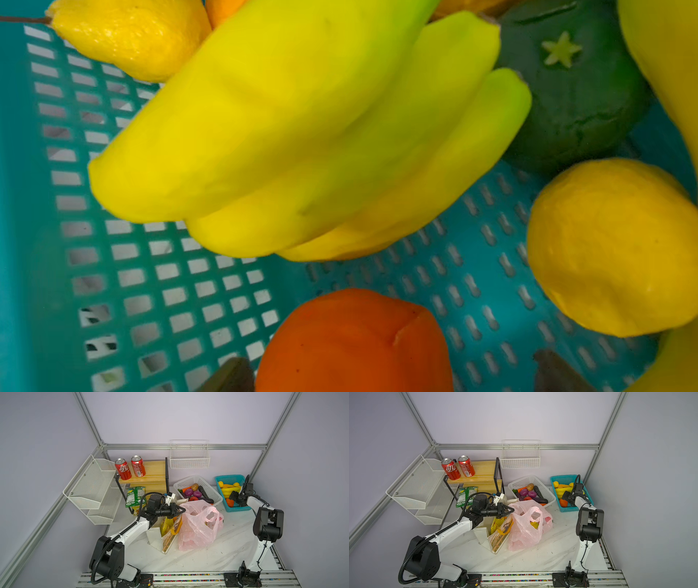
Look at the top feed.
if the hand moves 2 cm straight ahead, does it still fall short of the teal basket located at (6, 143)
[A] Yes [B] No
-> [A]
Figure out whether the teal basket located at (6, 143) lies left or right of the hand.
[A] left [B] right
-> [A]
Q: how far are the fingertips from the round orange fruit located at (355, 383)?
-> 1.1 cm.
